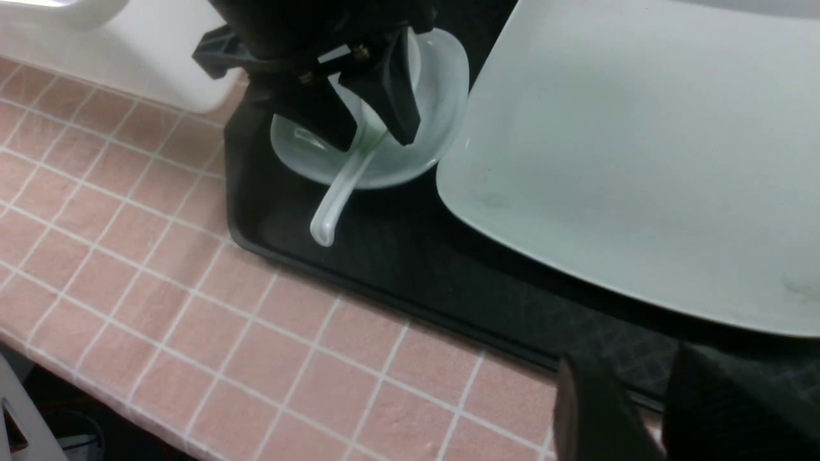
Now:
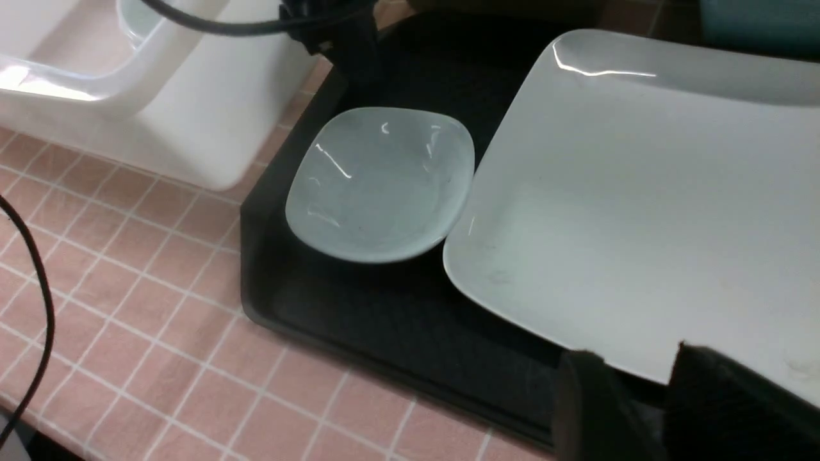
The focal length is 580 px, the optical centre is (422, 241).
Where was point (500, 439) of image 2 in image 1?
[493, 361]
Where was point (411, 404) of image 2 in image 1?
[404, 329]
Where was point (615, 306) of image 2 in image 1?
[613, 229]
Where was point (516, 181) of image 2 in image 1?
[513, 101]
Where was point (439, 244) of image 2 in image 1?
[432, 168]
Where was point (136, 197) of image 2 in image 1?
[116, 121]
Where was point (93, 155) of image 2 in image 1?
[68, 77]
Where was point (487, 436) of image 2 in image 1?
[479, 359]
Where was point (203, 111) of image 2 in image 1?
[180, 24]
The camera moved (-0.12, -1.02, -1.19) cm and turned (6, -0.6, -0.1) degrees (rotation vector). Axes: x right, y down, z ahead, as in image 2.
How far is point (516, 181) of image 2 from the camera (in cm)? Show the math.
In image 1: (513, 101)
Lens distortion: small
With the camera's turn undone = (513, 101) rotated by (-6, 0.6, 0.1) degrees = (518, 164)
Disparity in y = 164 − 181 = -17 px
Pixels from centre = 164 − 241 = -77 px
Depth = (focal length × move down − pixels from centre × move ahead) / disparity = (580 × (-1.02) − (-77) × (-1.19)) / (-17) = (-591.6 − 91.63) / (-17) = -683.23 / (-17) = 40.2 cm
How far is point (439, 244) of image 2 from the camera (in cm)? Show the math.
In image 1: (432, 168)
Lens distortion: small
With the camera's turn undone = (432, 168) rotated by (-6, 0.6, 0.1) degrees = (438, 229)
Disparity in y = 229 − 244 = -15 px
Pixels from centre = 229 − 241 = -12 px
Depth = (focal length × move down − pixels from centre × move ahead) / disparity = (580 × (-1.02) − (-12) × (-1.19)) / (-15) = (-591.6 − 14.28) / (-15) = -605.88 / (-15) = 40.4 cm
